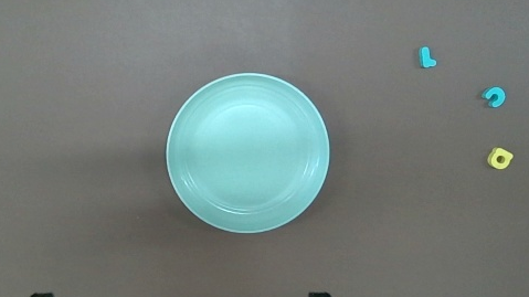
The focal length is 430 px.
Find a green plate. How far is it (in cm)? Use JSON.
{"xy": [246, 140], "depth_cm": 53.9}
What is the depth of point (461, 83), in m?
0.535
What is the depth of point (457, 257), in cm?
56.9
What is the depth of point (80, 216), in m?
0.559
